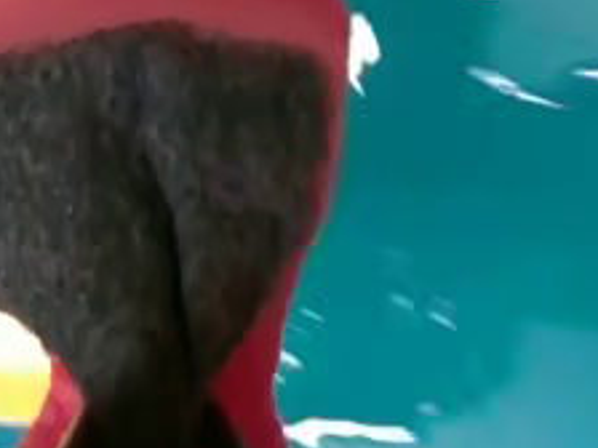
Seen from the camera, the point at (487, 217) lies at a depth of 287 millimetres.
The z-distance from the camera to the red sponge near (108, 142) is 75 millimetres.
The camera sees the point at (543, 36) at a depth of 268 millimetres.
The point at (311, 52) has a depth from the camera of 81 millimetres.
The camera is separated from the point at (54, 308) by 78 millimetres.
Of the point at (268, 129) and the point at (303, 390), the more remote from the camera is the point at (303, 390).
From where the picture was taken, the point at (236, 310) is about 82 millimetres away.
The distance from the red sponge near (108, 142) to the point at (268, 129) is 15 millimetres.
